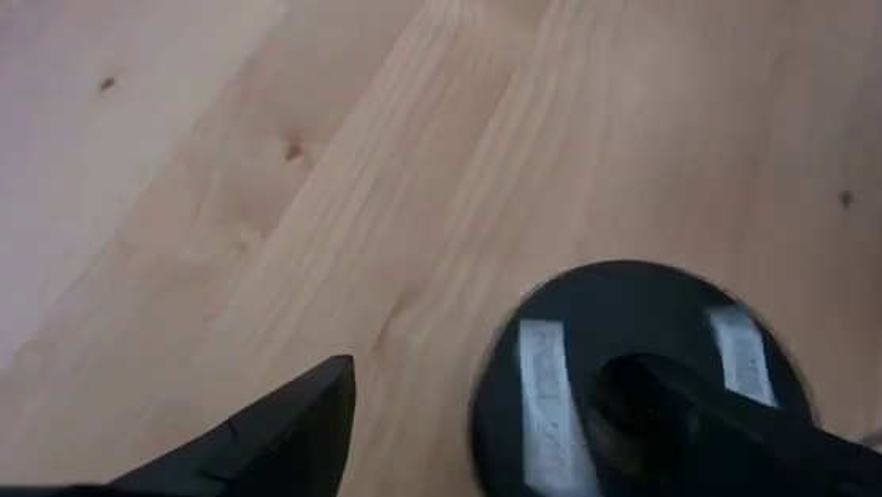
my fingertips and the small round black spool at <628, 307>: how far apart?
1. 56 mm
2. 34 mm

2

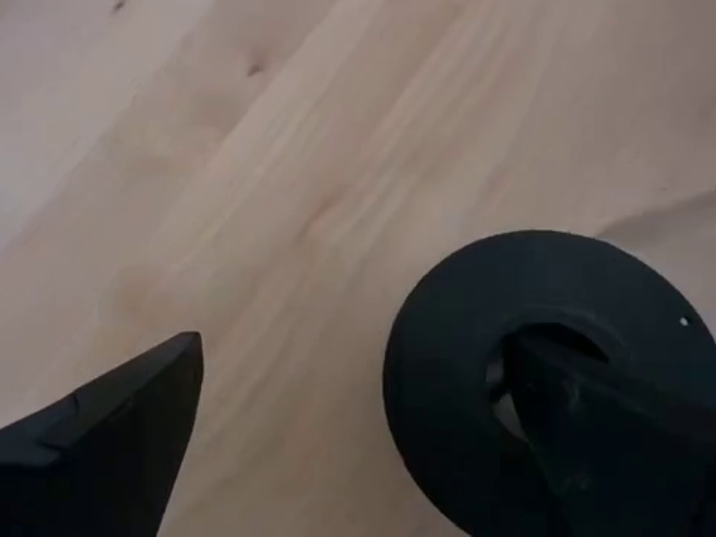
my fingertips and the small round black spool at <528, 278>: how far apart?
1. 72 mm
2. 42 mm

2

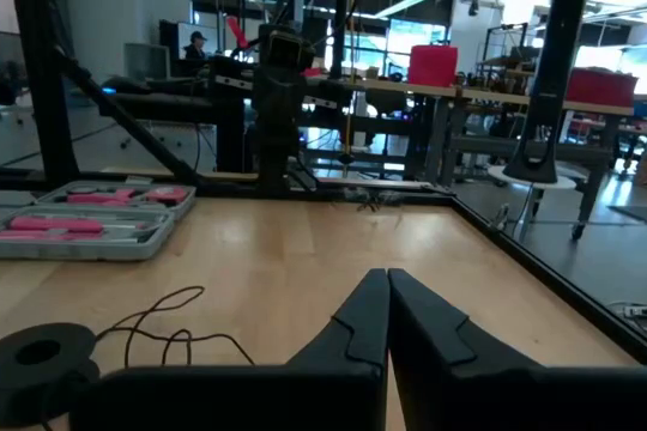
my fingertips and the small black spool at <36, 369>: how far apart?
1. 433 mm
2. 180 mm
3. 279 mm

3

